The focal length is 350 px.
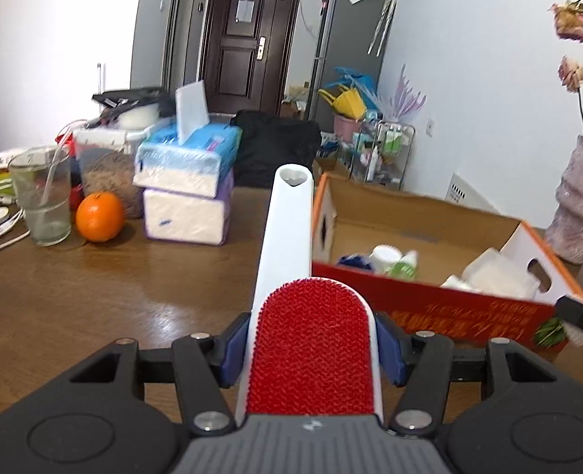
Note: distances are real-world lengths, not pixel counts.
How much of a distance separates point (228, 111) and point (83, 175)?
4471 mm

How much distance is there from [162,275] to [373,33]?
2.959 metres

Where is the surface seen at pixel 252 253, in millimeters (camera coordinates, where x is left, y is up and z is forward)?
(48, -20, 418)

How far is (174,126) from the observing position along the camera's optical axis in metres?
0.424

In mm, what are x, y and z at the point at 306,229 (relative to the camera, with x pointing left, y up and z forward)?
(-8, 4, 184)

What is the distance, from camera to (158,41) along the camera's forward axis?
104.20 inches

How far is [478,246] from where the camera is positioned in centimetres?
49.9

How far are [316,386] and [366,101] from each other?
8.622ft

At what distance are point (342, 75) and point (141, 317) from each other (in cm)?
272.3

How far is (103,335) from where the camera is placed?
270mm

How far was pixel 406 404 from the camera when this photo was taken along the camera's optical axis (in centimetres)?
6.4

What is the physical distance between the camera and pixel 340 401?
0.088 metres

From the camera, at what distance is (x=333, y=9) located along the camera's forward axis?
96.71 inches

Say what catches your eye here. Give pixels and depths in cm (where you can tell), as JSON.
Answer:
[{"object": "wooden table", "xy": [83, 297], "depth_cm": 30.5}, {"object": "glass", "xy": [43, 200]}, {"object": "cardboard box", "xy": [430, 297], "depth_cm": 28.9}]

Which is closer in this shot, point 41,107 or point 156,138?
point 156,138

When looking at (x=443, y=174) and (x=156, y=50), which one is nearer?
(x=443, y=174)

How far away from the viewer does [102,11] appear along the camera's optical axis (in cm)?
190.9

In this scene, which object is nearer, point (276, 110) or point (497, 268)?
point (497, 268)
